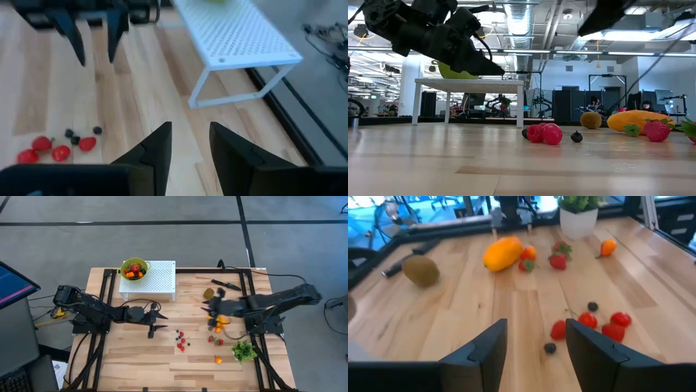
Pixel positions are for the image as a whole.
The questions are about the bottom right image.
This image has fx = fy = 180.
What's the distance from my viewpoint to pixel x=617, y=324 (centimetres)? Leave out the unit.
22.6
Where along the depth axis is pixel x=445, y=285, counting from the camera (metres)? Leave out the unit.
0.359
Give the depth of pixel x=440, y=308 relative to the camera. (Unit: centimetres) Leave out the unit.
30.8
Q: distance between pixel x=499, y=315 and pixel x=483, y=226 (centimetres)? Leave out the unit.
38.0
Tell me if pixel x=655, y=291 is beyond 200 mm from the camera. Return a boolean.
True
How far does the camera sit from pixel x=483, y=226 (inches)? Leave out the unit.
21.8
